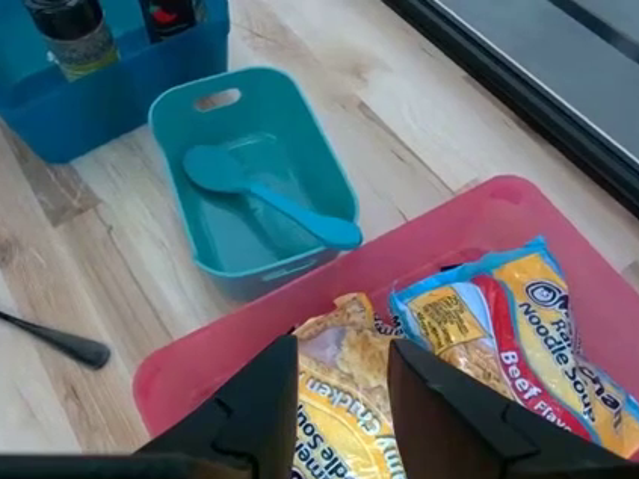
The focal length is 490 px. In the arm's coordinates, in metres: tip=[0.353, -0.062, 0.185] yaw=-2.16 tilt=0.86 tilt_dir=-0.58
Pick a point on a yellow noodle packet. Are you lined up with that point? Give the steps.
Yellow noodle packet: pixel (348, 438)
Going straight down, the gripper lands at: (324, 458)
Offset right in the image: about 0.012 m
Offset up in the image: about 0.009 m
Image right, in the arm's axes = (cos(yaw), sin(yaw)) = (cos(-2.16), sin(-2.16)) = (-0.556, -0.831)
Image up, in the arm's axes = (-sin(yaw), cos(yaw)) = (0.831, -0.556)
Move = offset right * image right + offset up * image up = 0.012 * (-0.556, -0.831) + 0.009 * (0.831, -0.556) = (0.001, -0.015) m
New position = tip + move = (0.353, -0.062) + (0.001, -0.015) = (0.354, -0.077) m
Length of the move = sqrt(0.001^2 + (-0.015)^2) = 0.015 m
Lined up (within 0.02 m)? 0.015 < 0.02, so yes
